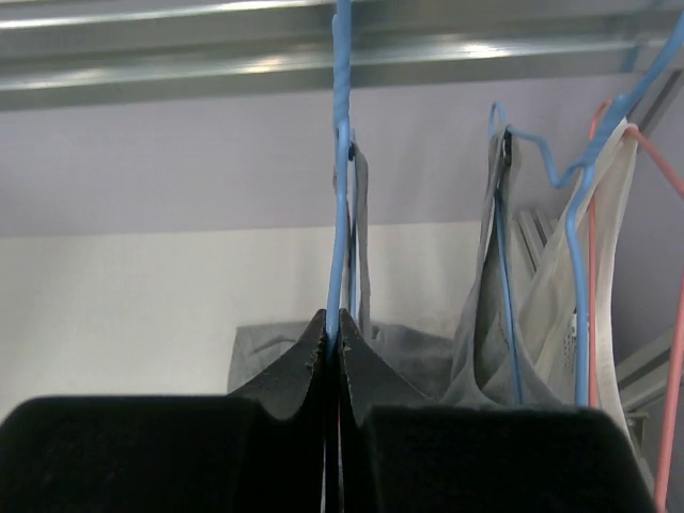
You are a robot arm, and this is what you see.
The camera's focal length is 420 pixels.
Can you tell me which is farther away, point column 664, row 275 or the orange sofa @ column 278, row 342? I can't spot any orange sofa.
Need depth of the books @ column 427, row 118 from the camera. The camera can't see the books from here.
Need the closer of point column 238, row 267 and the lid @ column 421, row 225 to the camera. No lid in view, so I can't say.
